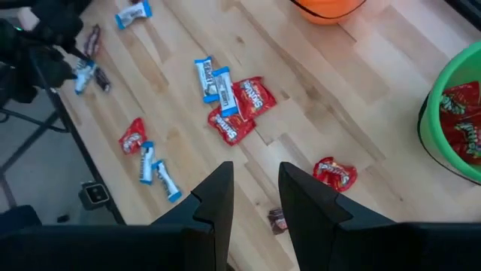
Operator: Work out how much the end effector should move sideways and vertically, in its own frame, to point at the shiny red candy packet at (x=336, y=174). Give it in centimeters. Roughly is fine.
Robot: 15 cm right / 14 cm down
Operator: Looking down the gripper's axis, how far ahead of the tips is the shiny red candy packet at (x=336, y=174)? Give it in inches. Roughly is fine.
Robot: 10 in
